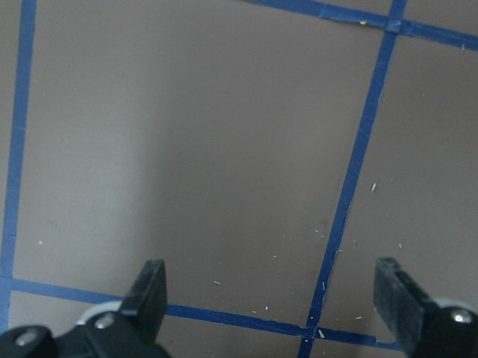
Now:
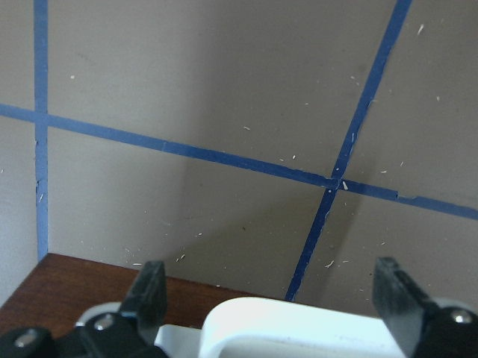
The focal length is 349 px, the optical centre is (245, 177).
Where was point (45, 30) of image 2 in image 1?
[15, 199]
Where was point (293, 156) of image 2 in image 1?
[266, 308]
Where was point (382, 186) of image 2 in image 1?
[358, 333]
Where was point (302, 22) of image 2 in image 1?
[265, 184]
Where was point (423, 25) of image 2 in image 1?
[375, 183]
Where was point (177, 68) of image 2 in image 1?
[145, 229]
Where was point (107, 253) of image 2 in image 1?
out of view
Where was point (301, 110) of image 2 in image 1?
[270, 262]
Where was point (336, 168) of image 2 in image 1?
[310, 317]
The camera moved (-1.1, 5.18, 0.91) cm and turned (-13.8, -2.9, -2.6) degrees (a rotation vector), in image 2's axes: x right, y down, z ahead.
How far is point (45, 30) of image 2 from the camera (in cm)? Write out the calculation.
Same point in image 1: (15, 199)
Lens distortion: small
Corrected for the turn = (15, 199) rotated by (13.8, 2.9, 2.6) degrees = (37, 105)
Parallax in y = 105 - 30 = 75 px
Pixels from centre = 105 - 177 = -72 px
Depth = (focal length * move down - pixels from centre * move ahead) / parallax = (349 * 5.18 - (-72) * 0.91) / 75 = (1807.82 - (-65.52)) / 75 = 1873.34 / 75 = 25.0 cm
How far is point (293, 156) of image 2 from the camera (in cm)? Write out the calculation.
Same point in image 1: (266, 308)
Lens distortion: small
Corrected for the turn = (266, 308) rotated by (13.8, 2.9, 2.6) degrees = (278, 220)
Parallax in y = 220 - 156 = 64 px
Pixels from centre = 220 - 177 = 43 px
Depth = (focal length * move down - pixels from centre * move ahead) / parallax = (349 * 5.18 - 43 * 0.91) / 64 = (1807.82 - 39.13) / 64 = 1768.69 / 64 = 27.6 cm
